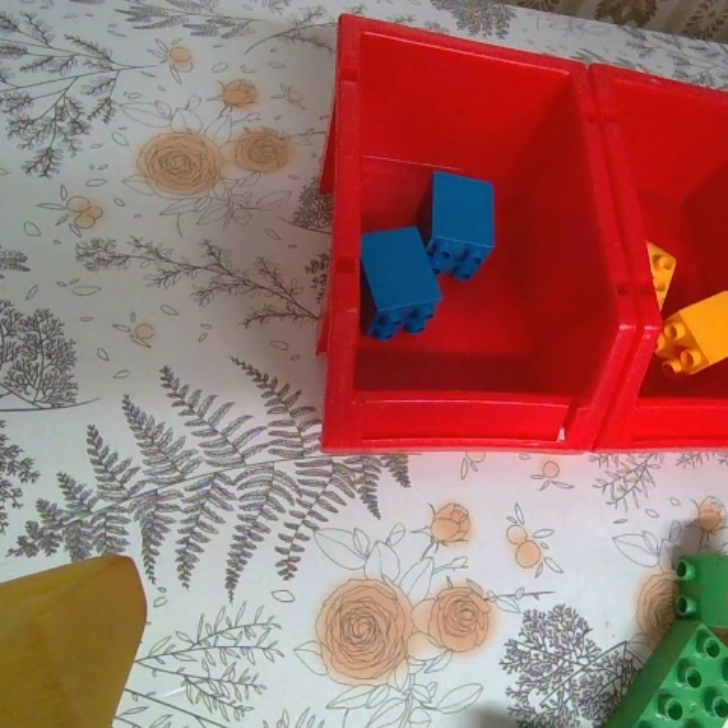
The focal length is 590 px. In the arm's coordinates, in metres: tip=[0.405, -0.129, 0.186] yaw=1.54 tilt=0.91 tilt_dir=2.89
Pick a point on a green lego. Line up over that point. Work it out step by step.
Green lego: at (704, 575)
Going straight down, the gripper lands at: (324, 611)
Error right in the image ≈ 0.172 m
Error up in the image ≈ 0.015 m
Image right, in the arm's axes = (cos(yaw), sin(yaw)) = (cos(1.54), sin(1.54)) = (0.031, 1.000)
Image up, in the arm's axes = (-sin(yaw), cos(yaw)) = (-1.000, 0.031)
Move = error right * image right + error up * image up = 0.172 * (0.031, 1.000) + 0.015 * (-1.000, 0.031) = (-0.010, 0.172) m
Goal = tip + move = (0.405, -0.129) + (-0.010, 0.172) = (0.395, 0.043) m
Length of the move = sqrt((-0.010)^2 + 0.172^2) = 0.172 m
Already lined up (within 0.02 m)? 0.172 >= 0.02, so no
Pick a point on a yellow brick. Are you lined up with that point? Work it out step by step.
Yellow brick: at (712, 329)
Going straight down, the gripper lands at: (324, 611)
Error right in the image ≈ 0.185 m
Error up in the image ≈ 0.133 m
Image right, in the arm's axes = (cos(yaw), sin(yaw)) = (cos(1.54), sin(1.54)) = (0.031, 1.000)
Image up, in the arm's axes = (-sin(yaw), cos(yaw)) = (-1.000, 0.031)
Move = error right * image right + error up * image up = 0.185 * (0.031, 1.000) + 0.133 * (-1.000, 0.031) = (-0.127, 0.189) m
Goal = tip + move = (0.405, -0.129) + (-0.127, 0.189) = (0.278, 0.060) m
Length of the move = sqrt((-0.127)^2 + 0.189^2) = 0.228 m
Lined up (within 0.02 m)? 0.228 >= 0.02, so no
